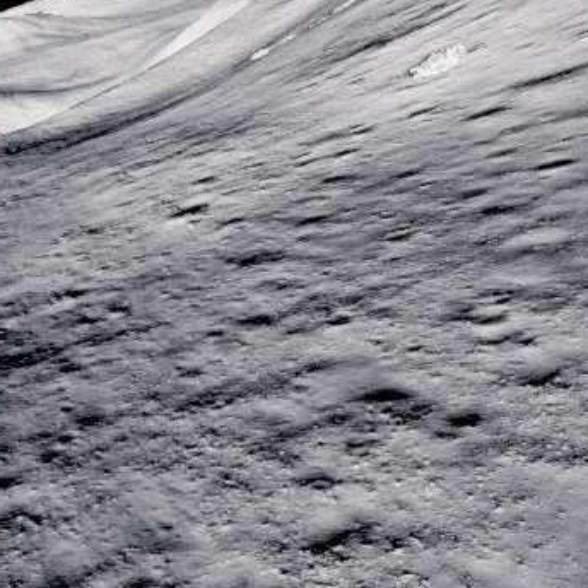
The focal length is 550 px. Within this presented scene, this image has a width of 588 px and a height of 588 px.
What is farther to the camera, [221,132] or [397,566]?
[221,132]

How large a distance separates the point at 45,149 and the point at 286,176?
4238 centimetres

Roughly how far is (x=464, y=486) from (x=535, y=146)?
10.9 metres

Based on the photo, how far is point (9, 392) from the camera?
39.2 ft

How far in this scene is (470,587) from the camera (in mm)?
6093

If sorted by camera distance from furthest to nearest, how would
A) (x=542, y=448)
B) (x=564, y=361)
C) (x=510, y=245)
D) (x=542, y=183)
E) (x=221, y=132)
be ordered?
(x=221, y=132)
(x=542, y=183)
(x=510, y=245)
(x=564, y=361)
(x=542, y=448)

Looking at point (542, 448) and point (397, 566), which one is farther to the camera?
point (542, 448)

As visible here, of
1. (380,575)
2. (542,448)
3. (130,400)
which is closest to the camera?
(380,575)

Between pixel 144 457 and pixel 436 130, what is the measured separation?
14.1 metres

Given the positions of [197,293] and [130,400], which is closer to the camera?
[130,400]

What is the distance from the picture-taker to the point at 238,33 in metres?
78.3

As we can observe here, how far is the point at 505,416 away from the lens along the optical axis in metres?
8.23

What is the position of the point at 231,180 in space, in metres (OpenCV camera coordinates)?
(-2.53, -4.24, 21.41)

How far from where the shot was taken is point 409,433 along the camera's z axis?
8298 mm

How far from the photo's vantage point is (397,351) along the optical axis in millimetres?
10062

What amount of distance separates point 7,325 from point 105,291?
10.5 feet

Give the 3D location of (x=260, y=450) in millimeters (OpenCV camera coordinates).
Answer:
(-561, 2530, 8595)

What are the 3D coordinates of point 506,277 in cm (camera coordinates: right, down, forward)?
(382, -22, 1111)

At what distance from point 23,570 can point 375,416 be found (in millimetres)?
5904

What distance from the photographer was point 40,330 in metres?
14.6

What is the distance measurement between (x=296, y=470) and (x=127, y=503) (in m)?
2.76

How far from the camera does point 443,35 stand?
2704cm

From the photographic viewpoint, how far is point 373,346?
34.0 feet
